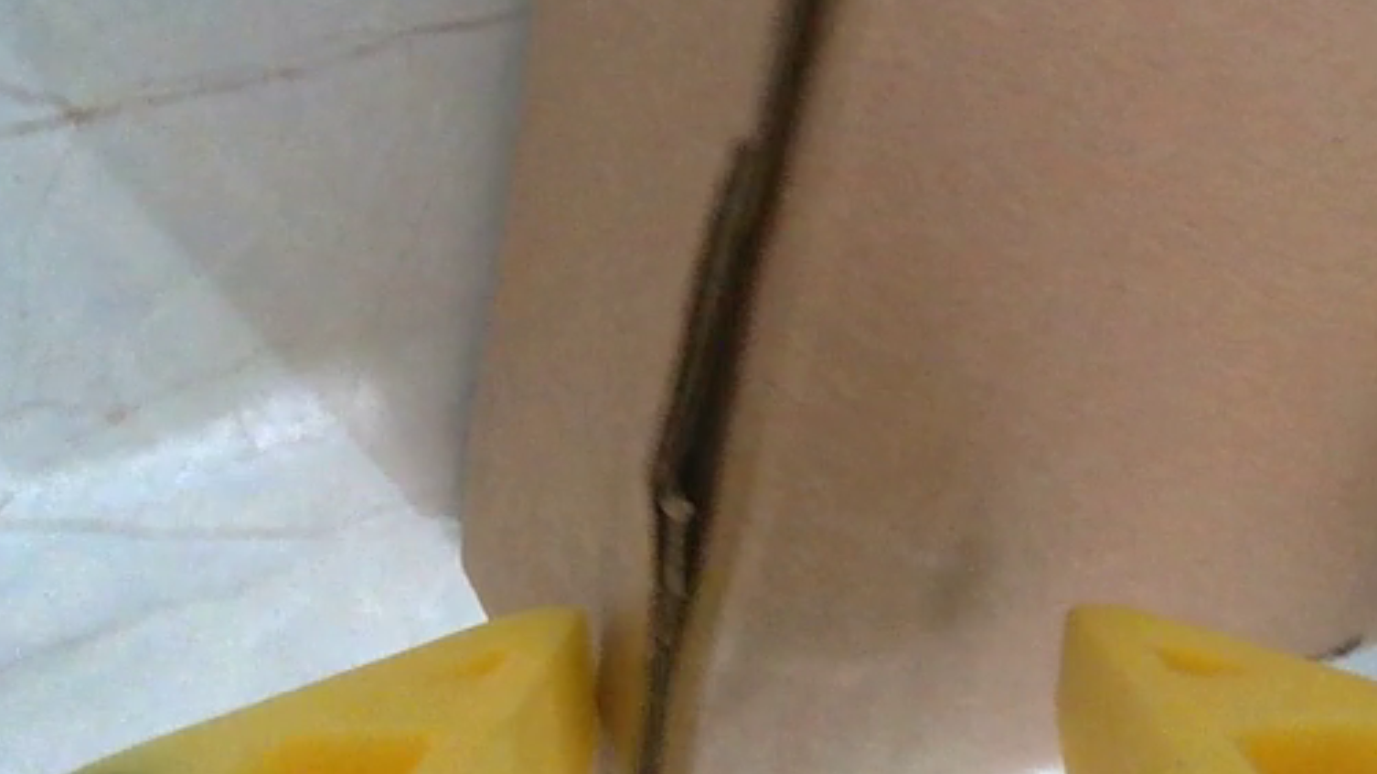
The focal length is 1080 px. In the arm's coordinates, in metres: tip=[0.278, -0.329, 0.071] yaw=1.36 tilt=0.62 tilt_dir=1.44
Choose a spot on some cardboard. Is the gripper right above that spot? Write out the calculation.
Cardboard: at (1087, 182)
Where the gripper would land: (827, 663)
Offset right in the image ≈ 0.023 m
Offset up in the image ≈ 0.040 m
Image right, in the arm's axes = (cos(yaw), sin(yaw)) = (cos(1.36), sin(1.36)) = (0.209, 0.978)
Image up, in the arm's axes = (-sin(yaw), cos(yaw)) = (-0.978, 0.209)
Move = offset right × image right + offset up × image up = 0.023 × (0.209, 0.978) + 0.040 × (-0.978, 0.209) = (-0.034, 0.031) m
Target = tip + move = (0.278, -0.329) + (-0.034, 0.031) = (0.244, -0.298) m
Length of the move = √((-0.034)² + 0.031²) = 0.046 m
Lined up (within 0.02 m)? 0.046 ≥ 0.02, so no
